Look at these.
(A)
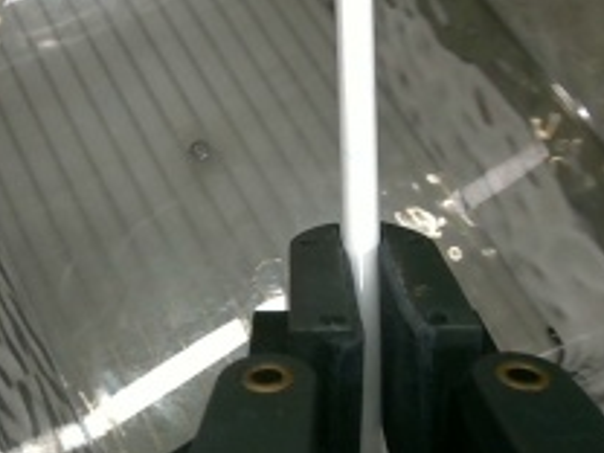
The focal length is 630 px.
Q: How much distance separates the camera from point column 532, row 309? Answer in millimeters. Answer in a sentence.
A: Point column 532, row 309 appears at a camera distance of 214 mm.
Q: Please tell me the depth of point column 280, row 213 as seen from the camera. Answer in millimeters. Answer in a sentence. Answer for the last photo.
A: In camera coordinates, point column 280, row 213 has a depth of 221 mm.
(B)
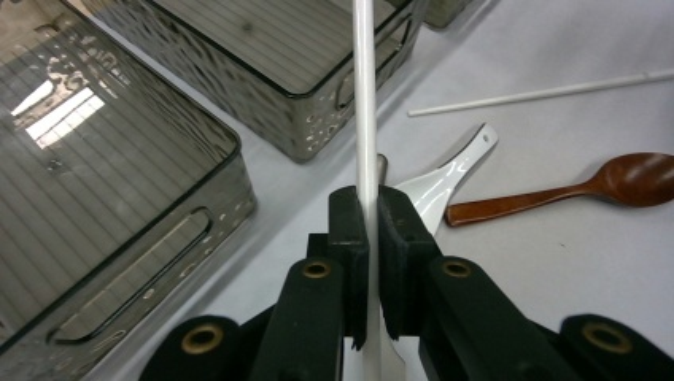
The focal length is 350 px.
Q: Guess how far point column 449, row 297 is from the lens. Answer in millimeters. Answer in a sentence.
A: Relative to the camera, point column 449, row 297 sits at a depth of 61 mm.
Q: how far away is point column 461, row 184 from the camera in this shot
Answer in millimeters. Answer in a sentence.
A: Point column 461, row 184 has a depth from the camera of 251 mm.
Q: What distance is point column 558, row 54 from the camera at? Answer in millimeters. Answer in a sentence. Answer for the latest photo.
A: The camera is separated from point column 558, row 54 by 309 mm.
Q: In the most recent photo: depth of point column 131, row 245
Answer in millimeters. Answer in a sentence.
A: Seen from the camera, point column 131, row 245 lies at a depth of 145 mm.
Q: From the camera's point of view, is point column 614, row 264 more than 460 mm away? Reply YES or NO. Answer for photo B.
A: NO
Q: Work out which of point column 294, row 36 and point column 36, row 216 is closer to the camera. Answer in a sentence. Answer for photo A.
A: Of point column 294, row 36 and point column 36, row 216, nearest the camera position is point column 36, row 216.
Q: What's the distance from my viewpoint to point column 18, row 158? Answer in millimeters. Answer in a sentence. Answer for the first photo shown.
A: The z-distance from the camera to point column 18, row 158 is 223 mm.
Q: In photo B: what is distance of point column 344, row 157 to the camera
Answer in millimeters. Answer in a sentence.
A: The depth of point column 344, row 157 is 255 mm.
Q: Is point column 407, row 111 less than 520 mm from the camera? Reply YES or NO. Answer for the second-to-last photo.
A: YES
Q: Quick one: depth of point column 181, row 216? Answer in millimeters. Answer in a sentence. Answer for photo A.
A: The scene depth at point column 181, row 216 is 218 mm.
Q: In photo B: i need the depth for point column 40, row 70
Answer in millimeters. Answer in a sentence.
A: Seen from the camera, point column 40, row 70 lies at a depth of 272 mm.
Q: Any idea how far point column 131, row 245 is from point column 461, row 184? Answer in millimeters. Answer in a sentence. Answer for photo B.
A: The direct distance between point column 131, row 245 and point column 461, row 184 works out to 210 mm.
